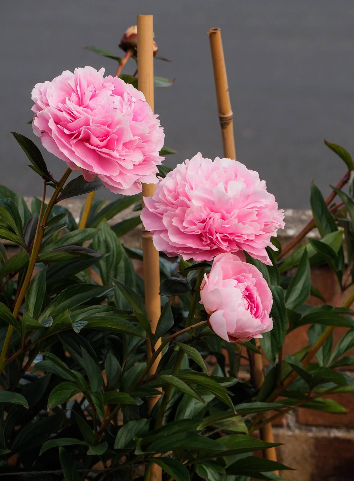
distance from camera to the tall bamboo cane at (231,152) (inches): 34.6
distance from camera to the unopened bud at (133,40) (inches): 35.6
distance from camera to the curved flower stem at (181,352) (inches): 27.5
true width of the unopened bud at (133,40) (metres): 0.044
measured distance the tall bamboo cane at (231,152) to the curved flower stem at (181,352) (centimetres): 27.6
